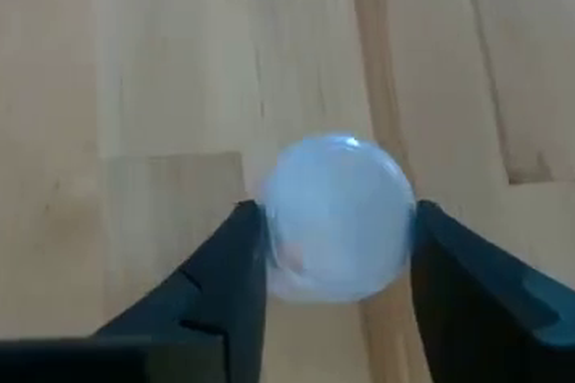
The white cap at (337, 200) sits 0.010 m from the gripper's fingertips.
